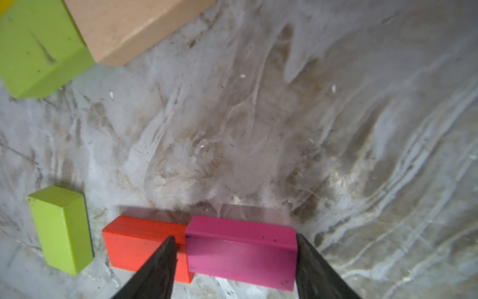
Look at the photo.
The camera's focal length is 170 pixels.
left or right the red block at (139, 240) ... left
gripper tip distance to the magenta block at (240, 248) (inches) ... 0.3
